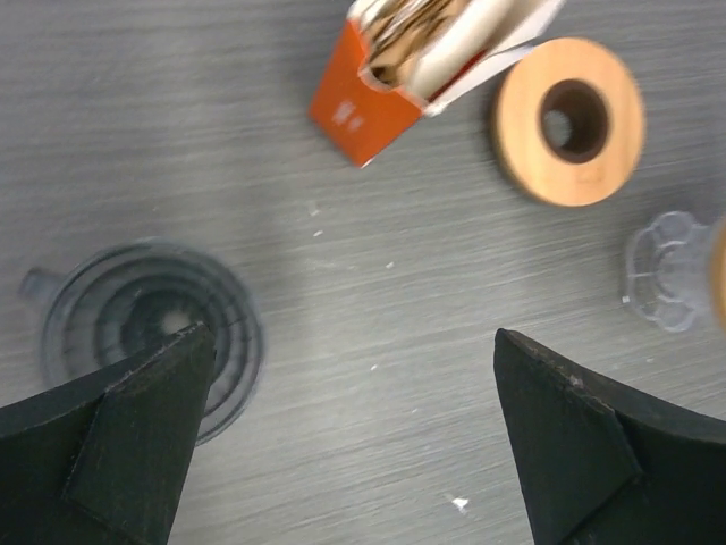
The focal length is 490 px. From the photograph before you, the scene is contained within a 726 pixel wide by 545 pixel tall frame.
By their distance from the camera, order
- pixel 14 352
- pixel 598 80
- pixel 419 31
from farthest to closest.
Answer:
1. pixel 598 80
2. pixel 14 352
3. pixel 419 31

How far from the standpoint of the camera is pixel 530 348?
0.12 meters

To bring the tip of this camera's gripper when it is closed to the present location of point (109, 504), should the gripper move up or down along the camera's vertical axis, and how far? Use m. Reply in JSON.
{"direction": "down", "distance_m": 0.023}

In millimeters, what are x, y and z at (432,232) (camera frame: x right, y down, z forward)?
(51, -29, 357)

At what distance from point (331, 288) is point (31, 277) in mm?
185

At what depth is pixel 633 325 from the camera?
15.83 inches

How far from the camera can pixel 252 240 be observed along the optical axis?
1.071 ft

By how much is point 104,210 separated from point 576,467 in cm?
30.2

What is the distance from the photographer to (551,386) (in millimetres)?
104

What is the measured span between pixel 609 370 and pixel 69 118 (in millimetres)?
431

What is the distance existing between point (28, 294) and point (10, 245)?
1.22 inches

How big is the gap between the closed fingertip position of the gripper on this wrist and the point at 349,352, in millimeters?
200

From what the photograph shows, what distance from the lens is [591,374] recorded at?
0.10 m

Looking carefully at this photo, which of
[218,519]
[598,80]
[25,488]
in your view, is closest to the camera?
[25,488]

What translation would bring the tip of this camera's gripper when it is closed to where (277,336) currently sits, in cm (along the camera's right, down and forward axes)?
(-5.5, 2.5, 18.4)

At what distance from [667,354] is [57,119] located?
0.49 metres

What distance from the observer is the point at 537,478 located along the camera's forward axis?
0.11 m

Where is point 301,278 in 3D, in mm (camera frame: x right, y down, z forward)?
(-42, 4, 335)

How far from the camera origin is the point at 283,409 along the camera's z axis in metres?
0.34

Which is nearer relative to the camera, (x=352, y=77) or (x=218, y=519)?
(x=352, y=77)

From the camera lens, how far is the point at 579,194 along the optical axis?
1.169 ft

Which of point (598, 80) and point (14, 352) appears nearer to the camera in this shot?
point (14, 352)

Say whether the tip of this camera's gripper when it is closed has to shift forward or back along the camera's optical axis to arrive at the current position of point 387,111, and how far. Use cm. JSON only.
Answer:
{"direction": "forward", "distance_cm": 8.5}

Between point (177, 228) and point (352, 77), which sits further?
point (177, 228)

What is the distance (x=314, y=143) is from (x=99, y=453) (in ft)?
0.91

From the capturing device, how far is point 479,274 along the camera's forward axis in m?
0.37

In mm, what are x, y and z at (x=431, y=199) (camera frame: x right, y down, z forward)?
(50, -53, 356)
